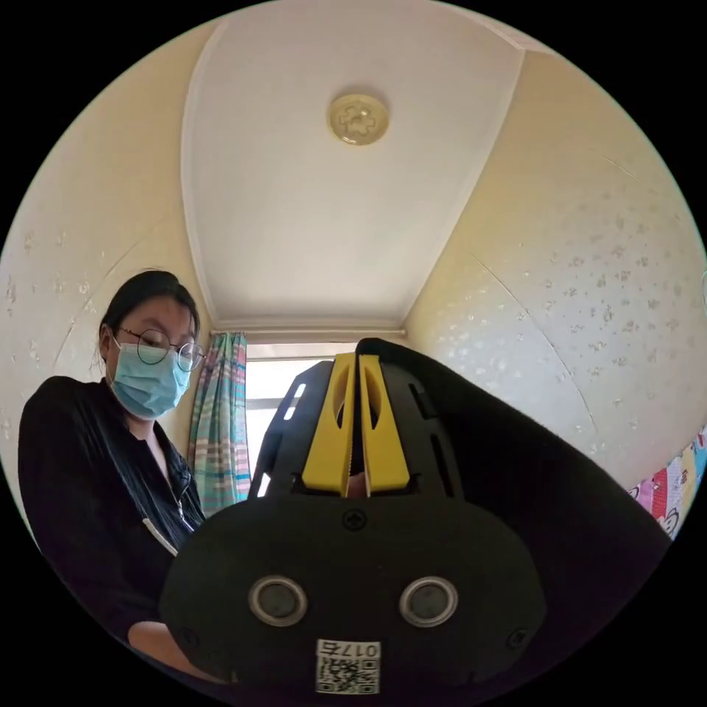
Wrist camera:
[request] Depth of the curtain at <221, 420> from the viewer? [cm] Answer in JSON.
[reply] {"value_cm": 131}
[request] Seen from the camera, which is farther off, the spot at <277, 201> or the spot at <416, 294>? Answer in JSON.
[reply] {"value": "spot at <416, 294>"}
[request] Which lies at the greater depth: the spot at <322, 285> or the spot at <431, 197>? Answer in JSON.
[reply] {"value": "spot at <322, 285>"}
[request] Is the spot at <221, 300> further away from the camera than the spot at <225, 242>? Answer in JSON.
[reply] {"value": true}
